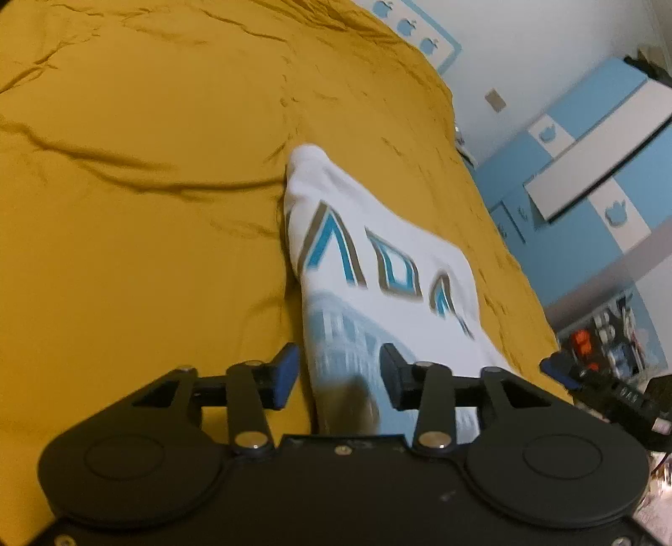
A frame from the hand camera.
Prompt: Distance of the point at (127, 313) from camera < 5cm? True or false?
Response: False

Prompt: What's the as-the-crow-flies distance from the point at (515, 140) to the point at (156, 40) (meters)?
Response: 2.075m

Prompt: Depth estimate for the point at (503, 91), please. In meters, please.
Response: 1.462m

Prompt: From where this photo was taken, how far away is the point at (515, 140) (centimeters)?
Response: 168.3cm

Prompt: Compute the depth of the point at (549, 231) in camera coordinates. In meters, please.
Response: 1.384m

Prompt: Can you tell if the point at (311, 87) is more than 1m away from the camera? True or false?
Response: False

